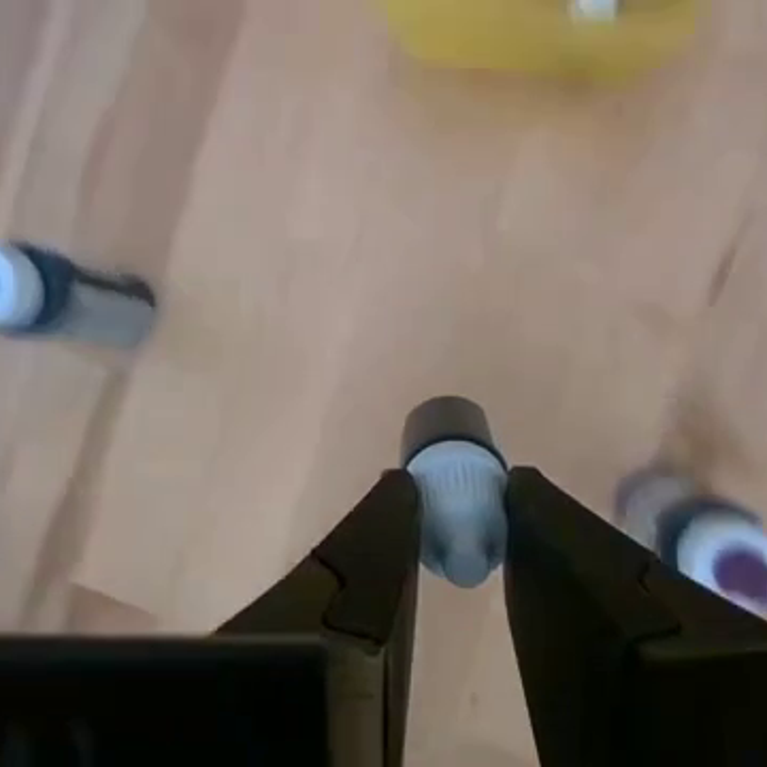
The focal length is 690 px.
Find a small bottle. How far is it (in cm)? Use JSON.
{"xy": [15, 288], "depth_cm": 22.6}
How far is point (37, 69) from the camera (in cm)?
31.5
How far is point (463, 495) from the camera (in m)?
0.095
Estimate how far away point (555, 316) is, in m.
0.294
